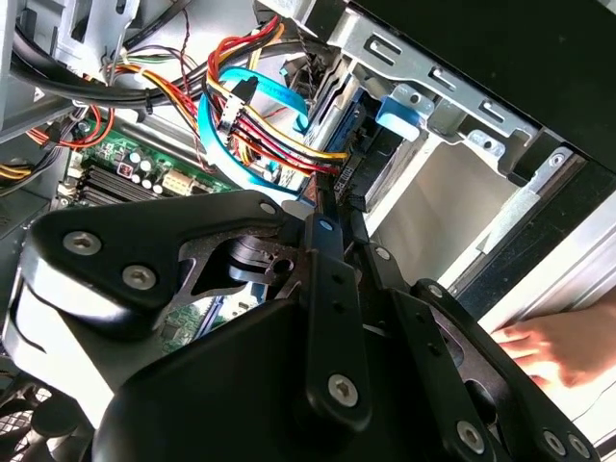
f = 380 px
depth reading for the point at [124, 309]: 6.6 centimetres.
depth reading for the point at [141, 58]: 26.8 centimetres.
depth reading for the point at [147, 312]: 6.7 centimetres.
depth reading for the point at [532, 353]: 38.2 centimetres.
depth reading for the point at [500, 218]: 15.6 centimetres.
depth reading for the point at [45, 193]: 33.2 centimetres.
